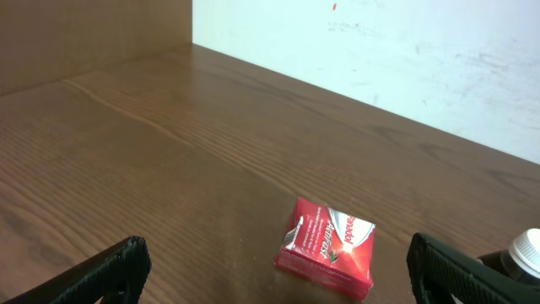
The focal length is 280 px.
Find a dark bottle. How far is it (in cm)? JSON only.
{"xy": [516, 261], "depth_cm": 19.2}
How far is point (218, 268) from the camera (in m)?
0.253
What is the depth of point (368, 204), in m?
0.350
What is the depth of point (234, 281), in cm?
24.5
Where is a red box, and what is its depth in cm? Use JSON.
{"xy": [326, 248], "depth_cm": 24.8}
